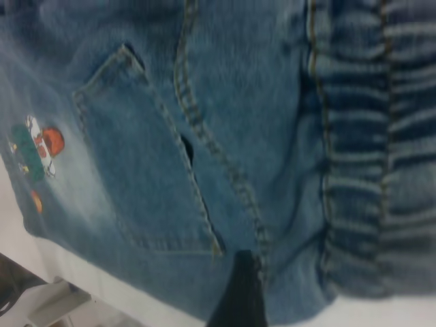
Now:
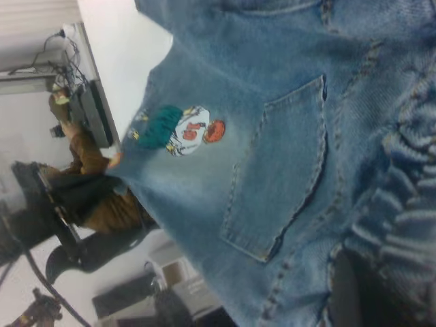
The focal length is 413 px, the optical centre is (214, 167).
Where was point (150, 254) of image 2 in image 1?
[31, 315]
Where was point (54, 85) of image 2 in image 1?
out of view
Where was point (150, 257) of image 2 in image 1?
[30, 320]
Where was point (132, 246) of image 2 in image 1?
[4, 310]
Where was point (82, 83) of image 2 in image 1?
out of view
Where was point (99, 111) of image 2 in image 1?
out of view
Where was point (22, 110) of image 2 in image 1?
out of view
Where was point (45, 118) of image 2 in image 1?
out of view
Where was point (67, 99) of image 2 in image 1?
out of view
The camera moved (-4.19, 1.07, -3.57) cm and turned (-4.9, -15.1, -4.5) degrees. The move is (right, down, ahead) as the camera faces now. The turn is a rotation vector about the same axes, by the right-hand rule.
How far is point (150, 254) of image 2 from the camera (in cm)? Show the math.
Same point in image 1: (31, 315)
Lens distortion: small
Corrected for the turn = (31, 315) rotated by (4.9, 15.1, 4.5) degrees = (144, 257)
Shift in x = 144 − 150 = -6 px, too small to triangulate
Depth by eye ≈ 354.5 cm
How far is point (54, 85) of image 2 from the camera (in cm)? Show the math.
Same point in image 1: out of view, so can't triangulate
Depth by eye ≈ 255.5 cm
